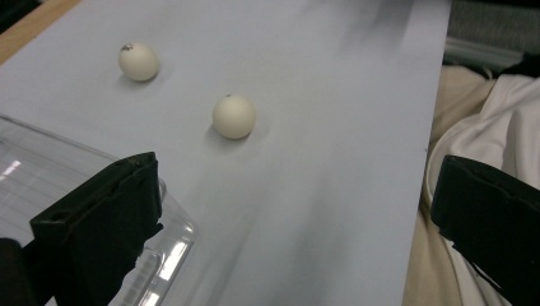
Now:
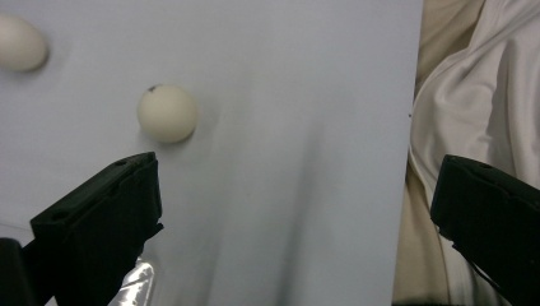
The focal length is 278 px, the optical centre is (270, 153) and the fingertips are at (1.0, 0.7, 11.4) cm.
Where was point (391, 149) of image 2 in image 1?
[408, 172]
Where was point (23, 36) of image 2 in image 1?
[149, 57]
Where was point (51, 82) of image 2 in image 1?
[154, 90]
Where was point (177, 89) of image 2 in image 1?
[245, 100]
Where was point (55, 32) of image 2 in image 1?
[166, 61]
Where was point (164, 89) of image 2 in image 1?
[237, 98]
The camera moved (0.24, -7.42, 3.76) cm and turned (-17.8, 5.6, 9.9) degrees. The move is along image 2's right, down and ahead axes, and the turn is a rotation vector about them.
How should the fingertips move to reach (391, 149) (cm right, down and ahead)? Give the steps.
In image 1: (408, 172)
Lens distortion: small
Without the rotation = (408, 172) rotated by (17.8, -5.6, -9.9) degrees = (374, 64)
Disparity in y = 64 - 149 = -85 px
Pixels from centre = 64 - 153 = -89 px
Depth = (focal length * move down - pixels from centre * move ahead) / disparity = (278 * (-7.42) - (-89) * 3.76) / (-85) = (-2062.76 - (-334.64)) / (-85) = -1728.12 / (-85) = 20.3 cm
Right of the camera = (x - centre x) * depth / focal length = (391 - 270) * 20.3 / 278 = 8.8 cm
Down from the camera = (y - centre y) * depth / focal length = (149 - 153) * 20.3 / 278 = -0.3 cm
From the fingertips = (right, down, depth) - fingertips = (8.8, -0.3, 20.3) - (1.0, 0.7, 11.4) = (7.8, -1.0, 8.9) cm
Between the fingers? no
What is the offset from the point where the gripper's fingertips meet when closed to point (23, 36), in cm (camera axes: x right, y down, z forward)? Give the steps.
In image 1: (149, 57)
Lens distortion: small
Without the rotation = (149, 57) rotated by (17.8, -5.6, -9.9) degrees = (63, -32)
Disparity in y = -32 - 36 = -68 px
Pixels from centre = -32 - 153 = -185 px
Depth = (focal length * move down - pixels from centre * move ahead) / disparity = (278 * (-7.42) - (-185) * 3.76) / (-68) = (-2062.76 - (-695.6)) / (-68) = -1367.16 / (-68) = 20.1 cm
Right of the camera ≈ -18.0 cm
Down from the camera ≈ -8.5 cm
From the fingertips = (right, down, depth) - fingertips = (-18.0, -8.5, 20.1) - (1.0, 0.7, 11.4) = (-19.0, -9.2, 8.7) cm
Between the fingers? no
